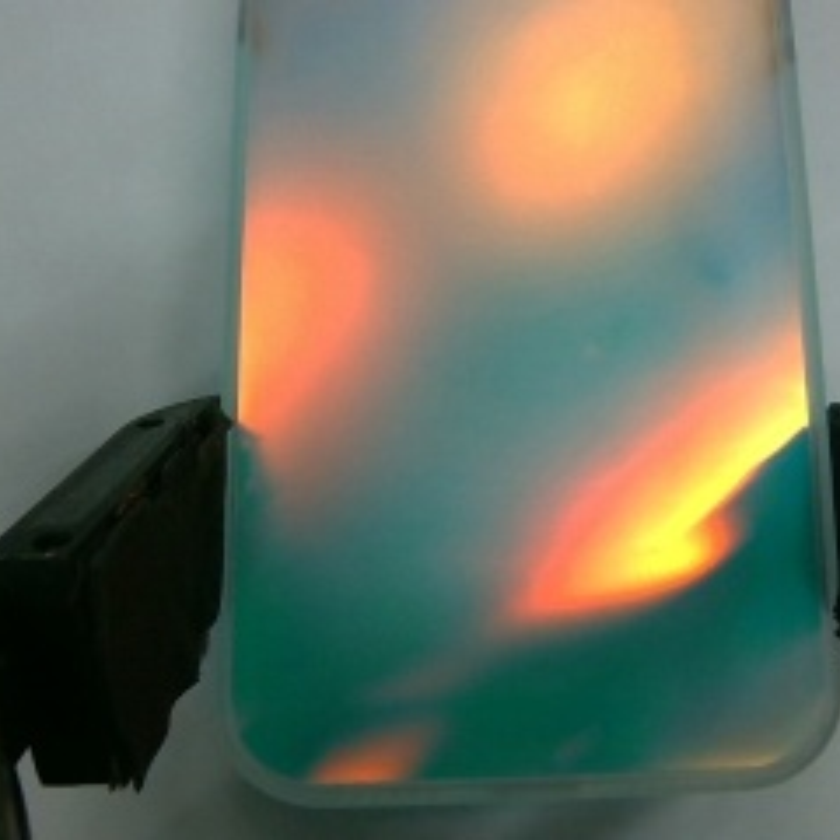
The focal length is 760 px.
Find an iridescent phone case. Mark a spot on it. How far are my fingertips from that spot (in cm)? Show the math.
Where the fingertips would meet: pixel (516, 471), depth ≈ 11.4 cm
Iridescent phone case: pixel (530, 470), depth ≈ 8.3 cm
Forward = object depth − fingertip depth = 8.3 − 11.4 = -3.1 cm
Right of the fingertips ≈ -0.1 cm
Down from the fingertips ≈ -0.2 cm
Distance = √(forward² + right² + down²) = √((-3.1)² + (-0.1)² + (-0.2)²) = 3.1 cm
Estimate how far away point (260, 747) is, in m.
0.082
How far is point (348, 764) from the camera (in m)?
0.081
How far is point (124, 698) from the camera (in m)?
0.065
